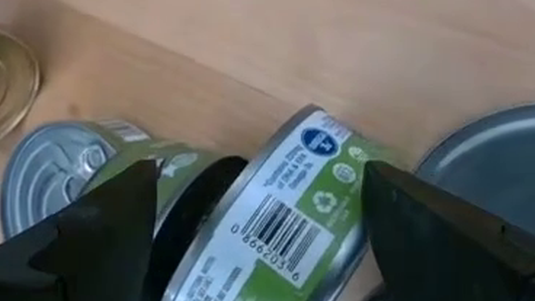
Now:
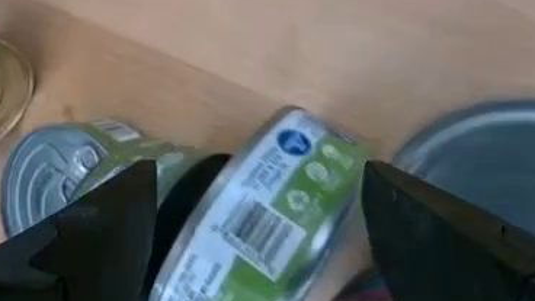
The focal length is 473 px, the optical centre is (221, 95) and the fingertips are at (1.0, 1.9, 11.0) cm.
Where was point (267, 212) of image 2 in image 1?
[292, 214]
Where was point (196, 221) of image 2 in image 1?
[216, 222]
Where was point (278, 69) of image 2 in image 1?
[294, 71]
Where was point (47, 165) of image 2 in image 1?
[51, 163]
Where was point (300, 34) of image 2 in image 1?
[316, 36]
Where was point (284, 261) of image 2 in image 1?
[309, 266]
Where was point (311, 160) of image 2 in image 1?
[338, 161]
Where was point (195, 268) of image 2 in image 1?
[213, 272]
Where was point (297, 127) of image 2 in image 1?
[322, 126]
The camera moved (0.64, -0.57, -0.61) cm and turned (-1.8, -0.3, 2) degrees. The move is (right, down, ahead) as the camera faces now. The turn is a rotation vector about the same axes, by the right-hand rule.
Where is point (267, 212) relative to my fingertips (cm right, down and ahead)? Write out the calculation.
Match in image 1: (292, 214)
Lens distortion: small
With the camera's turn undone = (292, 214) rotated by (1.8, 0.3, -2) degrees = (298, 196)
Shift in x = 298 - 267 = 31 px
Pixels from centre = 298 - 221 = 77 px
Depth = (focal length * move right - pixels from centre * move ahead) / shift = (473 * 0.64 - 77 * (-0.61)) / 31 = (302.72 - (-46.97)) / 31 = 349.69 / 31 = 11.3 cm
Right of the camera = (x - centre x) * depth / focal length = (267 - 221) * 11.3 / 473 = 1.1 cm
Down from the camera = (y - centre y) * depth / focal length = (212 - 95) * 11.3 / 473 = 2.8 cm
From the fingertips = (right, down, depth) - fingertips = (1.1, 2.8, 11.3) - (1.0, 1.9, 11.0) = (0.1, 0.9, 0.3) cm
Between the fingers? yes
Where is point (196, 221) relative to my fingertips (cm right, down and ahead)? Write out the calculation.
Match in image 1: (216, 222)
Lens distortion: small
With the camera's turn undone = (216, 222) rotated by (1.8, 0.3, -2) degrees = (223, 206)
Shift in x = 223 - 196 = 27 px
Pixels from centre = 223 - 221 = 2 px
Depth = (focal length * move right - pixels from centre * move ahead) / shift = (473 * 0.64 - 2 * (-0.61)) / 27 = (302.72 - (-1.22)) / 27 = 303.94 / 27 = 11.3 cm
Right of the camera = (x - centre x) * depth / focal length = (196 - 221) * 11.3 / 473 = -0.6 cm
Down from the camera = (y - centre y) * depth / focal length = (221 - 95) * 11.3 / 473 = 3.0 cm
From the fingertips = (right, down, depth) - fingertips = (-0.6, 3.0, 11.3) - (1.0, 1.9, 11.0) = (-1.6, 1.1, 0.3) cm
Between the fingers? maybe
